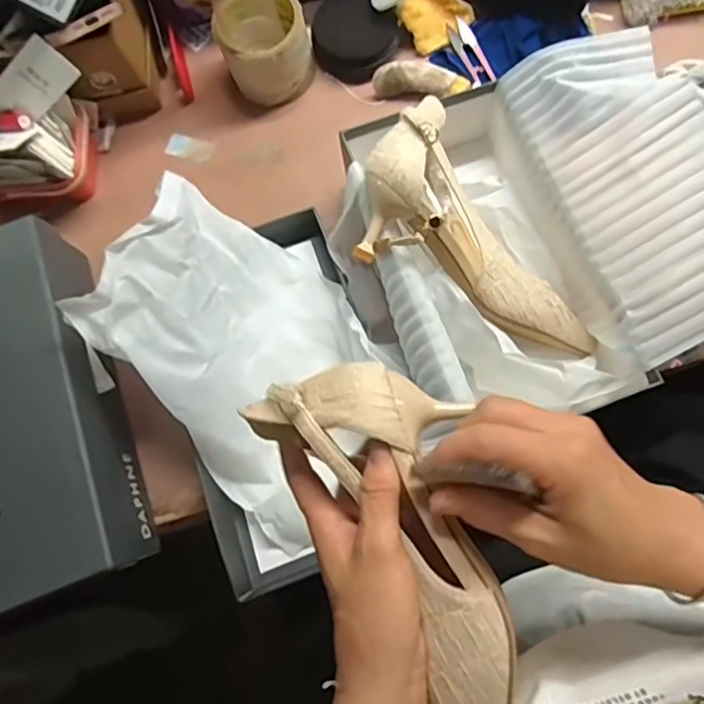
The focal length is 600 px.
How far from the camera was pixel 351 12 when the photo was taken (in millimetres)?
590

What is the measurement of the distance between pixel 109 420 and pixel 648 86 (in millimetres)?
516

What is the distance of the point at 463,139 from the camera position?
596 mm

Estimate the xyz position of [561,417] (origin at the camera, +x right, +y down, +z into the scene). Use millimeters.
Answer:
(106, 31, 301)

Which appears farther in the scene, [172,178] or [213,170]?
[213,170]

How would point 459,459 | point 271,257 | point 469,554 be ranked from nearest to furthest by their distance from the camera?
point 459,459 < point 469,554 < point 271,257

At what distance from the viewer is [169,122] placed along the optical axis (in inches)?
25.12

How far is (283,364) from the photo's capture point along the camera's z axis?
0.538 meters

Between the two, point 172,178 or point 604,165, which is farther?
point 172,178

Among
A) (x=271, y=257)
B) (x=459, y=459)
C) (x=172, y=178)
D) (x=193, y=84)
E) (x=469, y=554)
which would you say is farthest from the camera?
(x=193, y=84)

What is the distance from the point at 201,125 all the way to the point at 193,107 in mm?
28

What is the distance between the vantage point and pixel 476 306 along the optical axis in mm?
460

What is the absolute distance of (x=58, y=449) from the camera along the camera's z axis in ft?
1.577

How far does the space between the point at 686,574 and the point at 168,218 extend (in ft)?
1.326

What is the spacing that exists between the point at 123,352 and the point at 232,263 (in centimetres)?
12.3

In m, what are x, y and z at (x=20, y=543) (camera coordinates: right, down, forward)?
(-0.242, 0.136, 0.477)

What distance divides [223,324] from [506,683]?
336mm

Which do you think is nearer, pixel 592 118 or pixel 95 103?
pixel 592 118

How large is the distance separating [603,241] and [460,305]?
0.125m

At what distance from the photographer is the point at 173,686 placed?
1.280m

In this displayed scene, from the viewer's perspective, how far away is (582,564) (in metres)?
0.298

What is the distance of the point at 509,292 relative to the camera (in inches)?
17.92

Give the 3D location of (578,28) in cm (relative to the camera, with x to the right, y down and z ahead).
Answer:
(23.2, -33.3, 56.7)
